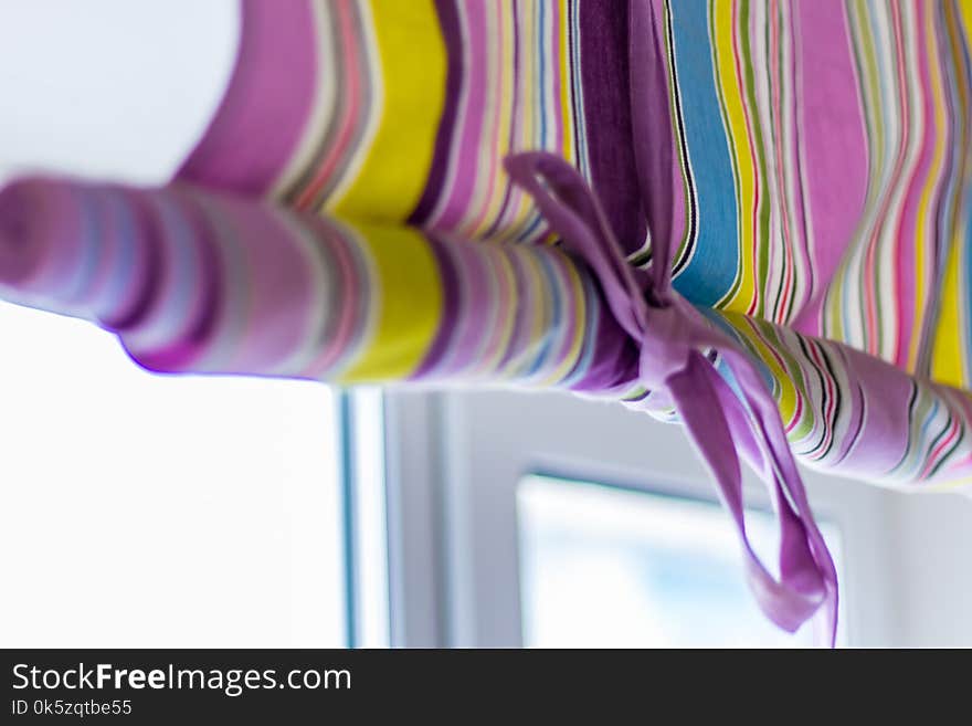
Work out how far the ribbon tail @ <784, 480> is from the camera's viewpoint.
Approx. 851mm
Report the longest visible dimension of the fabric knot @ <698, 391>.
Approx. 235mm
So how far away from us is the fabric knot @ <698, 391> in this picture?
Approx. 819mm
